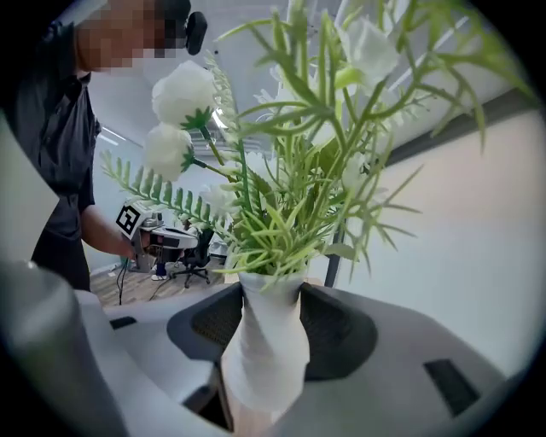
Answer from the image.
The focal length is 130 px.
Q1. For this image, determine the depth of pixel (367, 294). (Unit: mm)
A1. 775

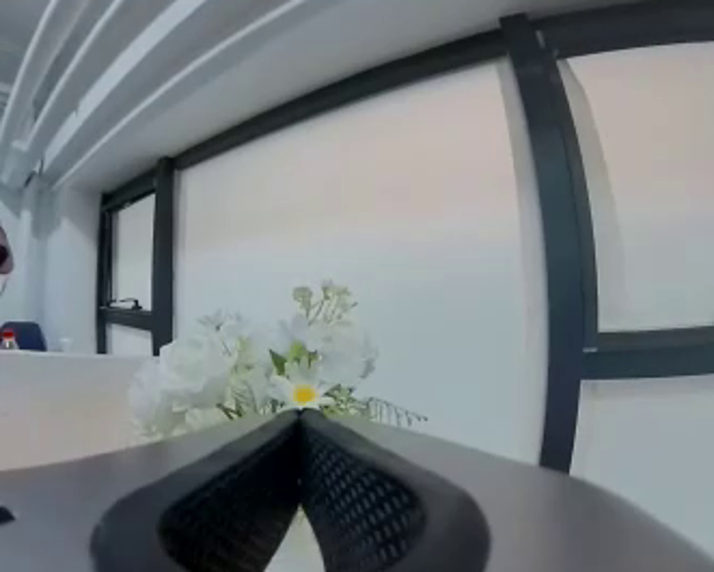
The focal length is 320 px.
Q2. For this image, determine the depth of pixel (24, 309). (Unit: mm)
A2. 1728

